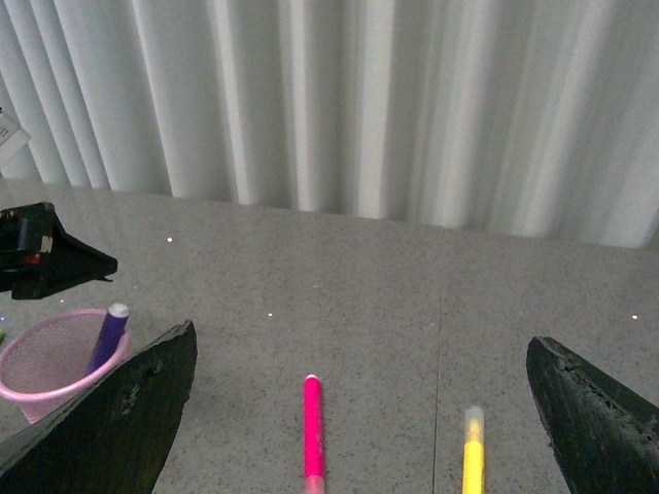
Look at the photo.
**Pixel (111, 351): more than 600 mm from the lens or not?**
No.

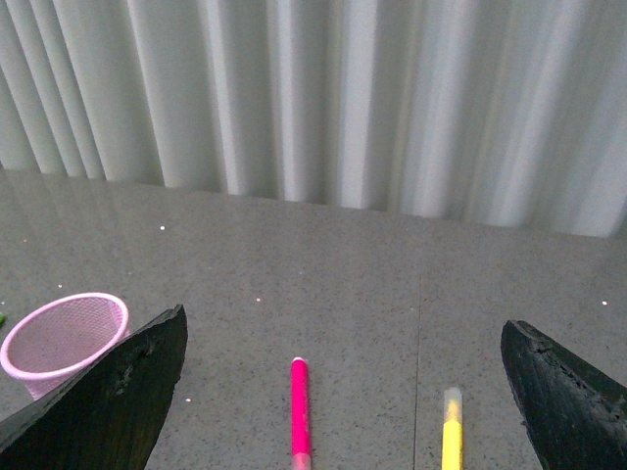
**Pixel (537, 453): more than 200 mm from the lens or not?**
No.

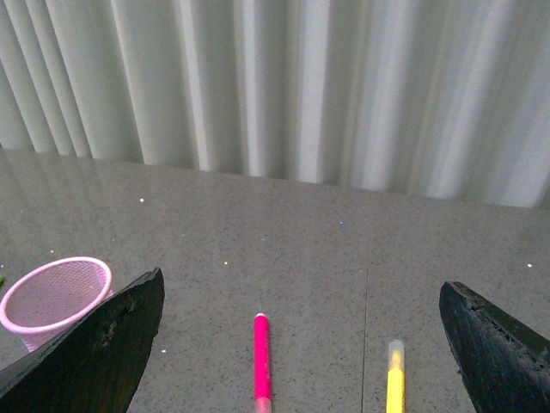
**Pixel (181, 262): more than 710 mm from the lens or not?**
No.

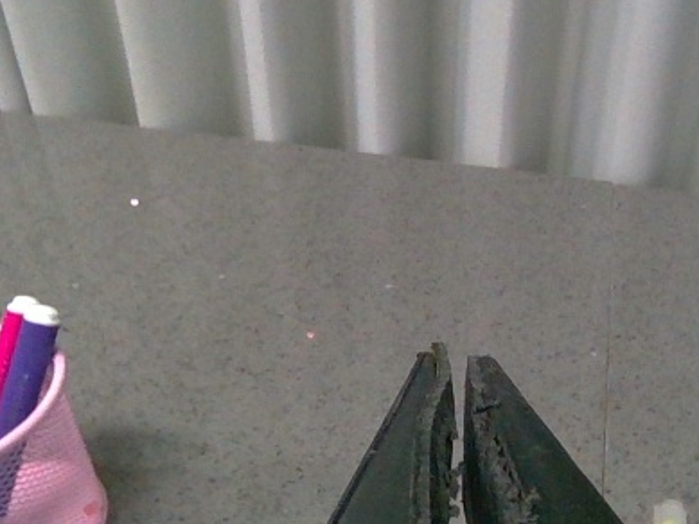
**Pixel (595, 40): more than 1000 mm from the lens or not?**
No.

